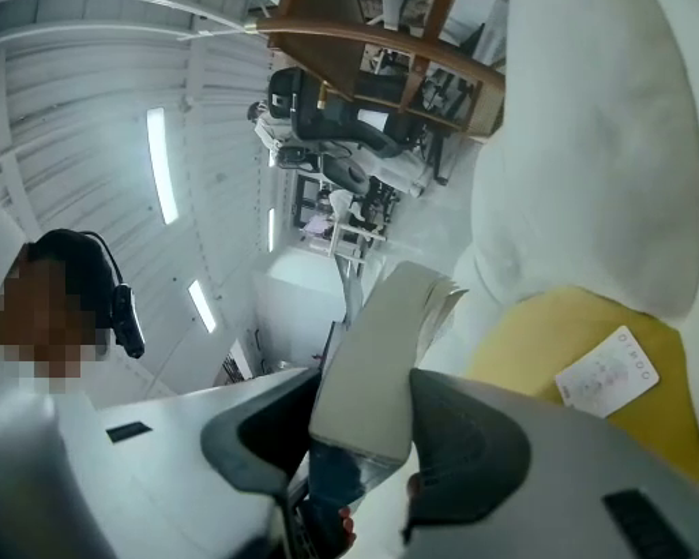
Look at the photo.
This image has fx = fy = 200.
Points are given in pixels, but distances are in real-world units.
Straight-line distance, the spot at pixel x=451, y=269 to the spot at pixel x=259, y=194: five hundred fourteen centimetres.
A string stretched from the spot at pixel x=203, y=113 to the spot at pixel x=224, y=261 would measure two hundred eighty-six centimetres.
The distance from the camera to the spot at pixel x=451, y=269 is ninety-two centimetres.
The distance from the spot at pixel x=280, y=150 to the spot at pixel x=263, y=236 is four hundred forty centimetres.
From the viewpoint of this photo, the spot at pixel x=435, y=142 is one hundred eleven centimetres away.
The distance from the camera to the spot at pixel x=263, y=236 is five hundred forty-four centimetres.
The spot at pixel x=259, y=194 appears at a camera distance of four hundred seventy-three centimetres.
